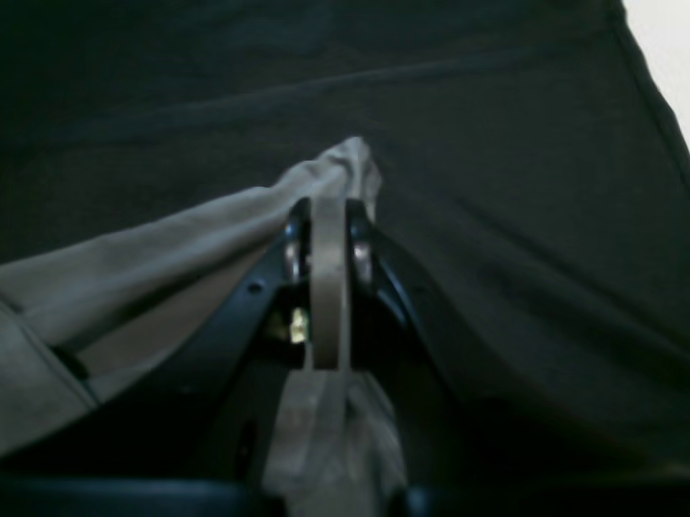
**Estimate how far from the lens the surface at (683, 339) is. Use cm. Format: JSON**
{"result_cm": 20.8}

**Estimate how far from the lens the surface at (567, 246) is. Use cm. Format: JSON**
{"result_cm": 21.7}

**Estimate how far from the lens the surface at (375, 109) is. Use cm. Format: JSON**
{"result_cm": 23.0}

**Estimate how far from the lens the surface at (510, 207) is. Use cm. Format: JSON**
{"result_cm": 22.1}

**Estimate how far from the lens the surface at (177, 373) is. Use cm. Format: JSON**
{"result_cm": 6.1}

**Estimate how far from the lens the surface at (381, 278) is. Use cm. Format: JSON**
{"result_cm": 8.7}

